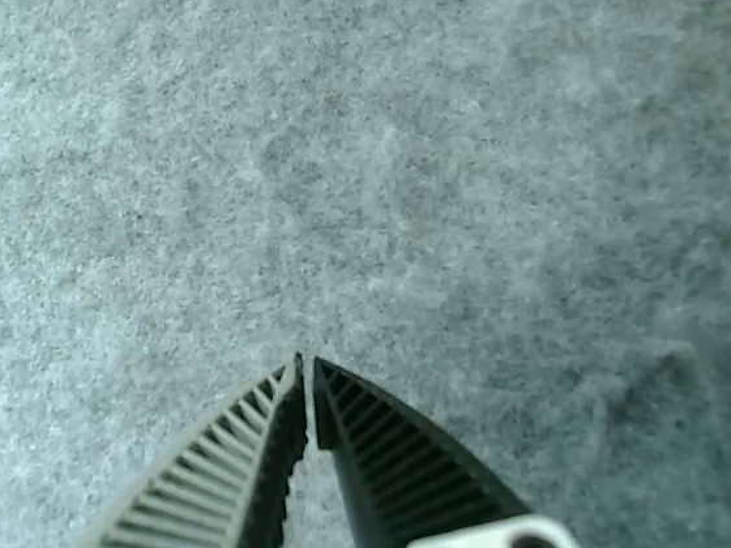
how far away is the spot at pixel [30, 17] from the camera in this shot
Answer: The distance from the camera to the spot at pixel [30, 17] is 18.5 centimetres.
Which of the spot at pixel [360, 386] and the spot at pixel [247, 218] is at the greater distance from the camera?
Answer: In terms of distance to the camera, between the spot at pixel [360, 386] and the spot at pixel [247, 218] the larger belongs to the spot at pixel [247, 218].
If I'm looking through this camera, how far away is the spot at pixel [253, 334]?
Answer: The estimated depth of the spot at pixel [253, 334] from the camera is 15.9 centimetres.
